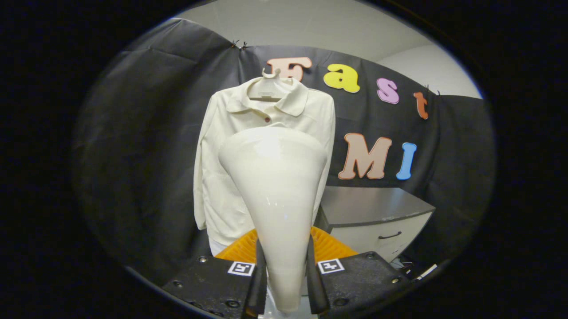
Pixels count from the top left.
Does this frame include the grey drawer cabinet?
Answer:
yes
Which lies at the greater depth: the point at x=223, y=196 or the point at x=368, y=172?
Answer:
the point at x=368, y=172
What's the range from the camera to the point at x=394, y=184?
Answer:
79.1 centimeters
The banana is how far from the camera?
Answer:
I don't see any banana in this image.
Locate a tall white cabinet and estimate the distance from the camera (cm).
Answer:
I don't see the tall white cabinet anywhere in the frame.
